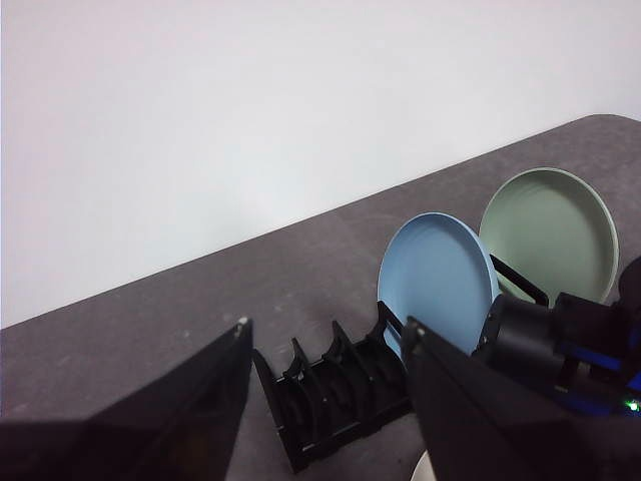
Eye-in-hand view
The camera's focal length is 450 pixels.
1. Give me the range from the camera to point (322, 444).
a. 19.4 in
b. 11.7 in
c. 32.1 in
a
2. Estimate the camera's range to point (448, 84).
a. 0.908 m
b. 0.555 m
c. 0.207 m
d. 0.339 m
a
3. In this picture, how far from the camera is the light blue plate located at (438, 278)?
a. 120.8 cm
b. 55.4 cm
b
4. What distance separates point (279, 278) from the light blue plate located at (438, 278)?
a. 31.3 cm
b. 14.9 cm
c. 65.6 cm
a
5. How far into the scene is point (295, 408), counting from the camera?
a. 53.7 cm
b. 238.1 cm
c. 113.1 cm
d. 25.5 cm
a
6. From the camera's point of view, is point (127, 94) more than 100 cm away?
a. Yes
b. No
b
